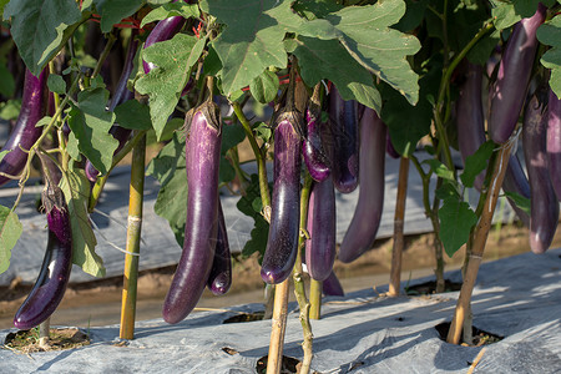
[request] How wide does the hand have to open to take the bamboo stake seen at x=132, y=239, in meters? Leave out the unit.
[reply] 0.016
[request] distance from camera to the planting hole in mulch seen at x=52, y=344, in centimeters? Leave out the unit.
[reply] 152.3
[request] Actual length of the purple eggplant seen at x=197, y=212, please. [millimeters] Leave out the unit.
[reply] 233
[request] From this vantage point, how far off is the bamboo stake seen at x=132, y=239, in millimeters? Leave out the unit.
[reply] 1508
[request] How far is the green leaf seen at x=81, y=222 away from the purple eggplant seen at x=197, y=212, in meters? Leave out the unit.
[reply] 0.183
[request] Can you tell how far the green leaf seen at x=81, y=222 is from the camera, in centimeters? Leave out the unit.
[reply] 136.5
